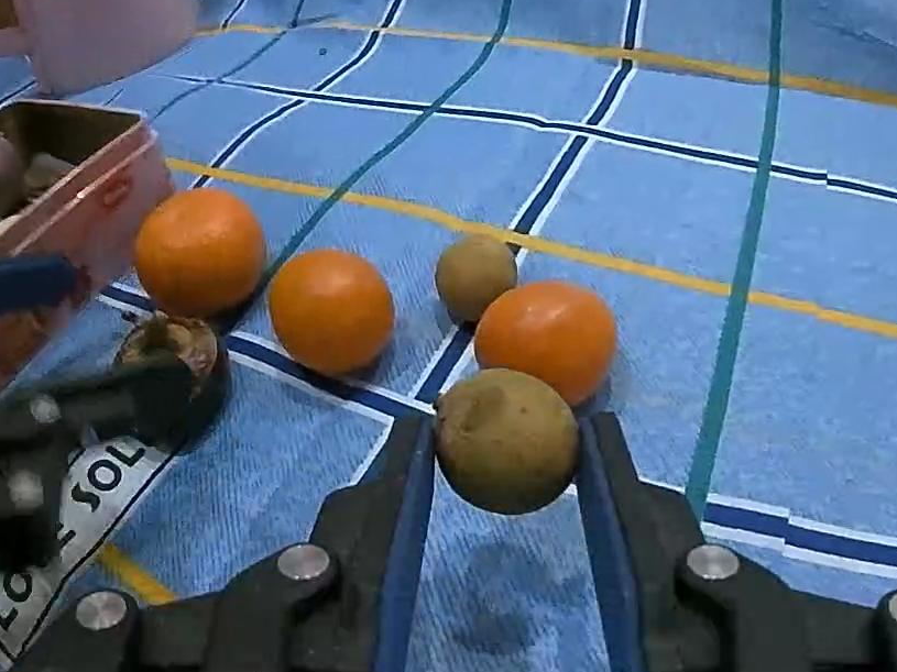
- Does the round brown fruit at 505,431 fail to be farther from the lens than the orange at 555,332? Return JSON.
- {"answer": "yes"}
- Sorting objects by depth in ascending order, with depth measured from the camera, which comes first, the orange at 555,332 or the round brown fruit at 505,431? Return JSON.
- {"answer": "the round brown fruit"}
